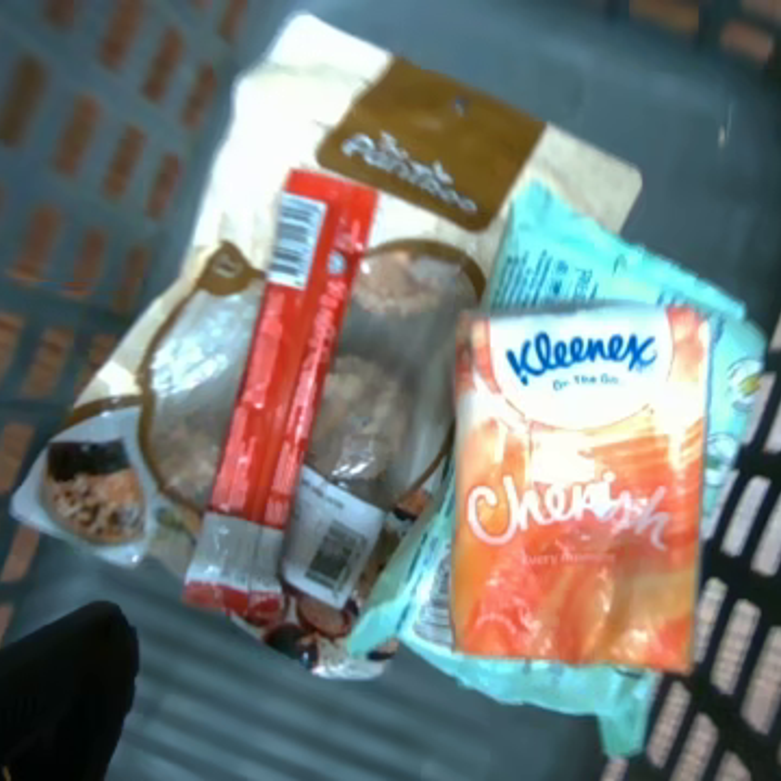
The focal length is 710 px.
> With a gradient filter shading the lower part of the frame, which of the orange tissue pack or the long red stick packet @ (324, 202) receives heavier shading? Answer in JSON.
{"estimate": "the orange tissue pack"}
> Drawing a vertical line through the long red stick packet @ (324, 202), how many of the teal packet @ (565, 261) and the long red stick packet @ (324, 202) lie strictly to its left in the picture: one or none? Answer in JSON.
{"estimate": "none"}
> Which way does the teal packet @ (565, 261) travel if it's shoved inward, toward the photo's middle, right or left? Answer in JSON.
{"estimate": "left"}
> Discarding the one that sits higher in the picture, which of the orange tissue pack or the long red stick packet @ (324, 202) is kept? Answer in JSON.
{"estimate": "the orange tissue pack"}
